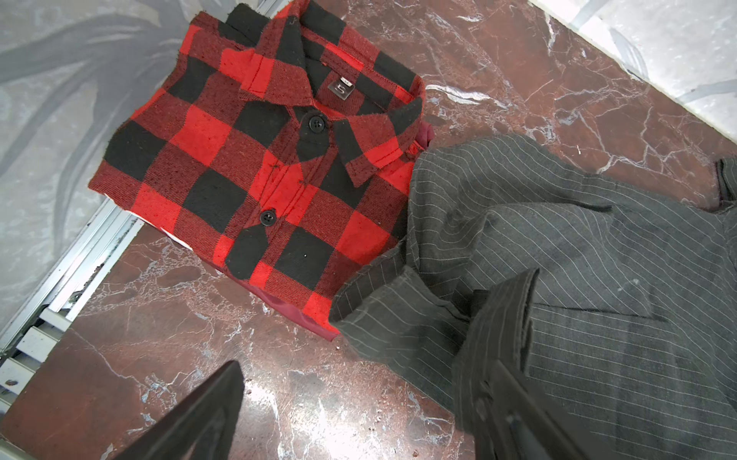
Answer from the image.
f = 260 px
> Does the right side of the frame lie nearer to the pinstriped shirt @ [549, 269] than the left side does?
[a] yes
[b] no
a
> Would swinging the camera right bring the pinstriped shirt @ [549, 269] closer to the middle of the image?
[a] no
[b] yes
b
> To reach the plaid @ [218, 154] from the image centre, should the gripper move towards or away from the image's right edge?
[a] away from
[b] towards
a
